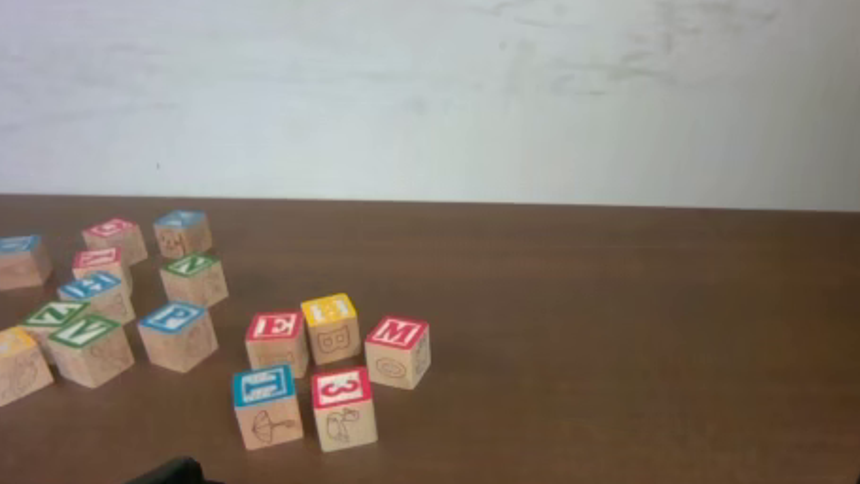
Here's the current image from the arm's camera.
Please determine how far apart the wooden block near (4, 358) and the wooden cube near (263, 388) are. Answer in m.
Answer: 0.163 m.
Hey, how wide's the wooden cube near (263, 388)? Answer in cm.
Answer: 3.0 cm.
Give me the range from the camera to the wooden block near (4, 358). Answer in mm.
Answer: 351 mm.
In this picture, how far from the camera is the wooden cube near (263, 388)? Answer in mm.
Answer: 327 mm.
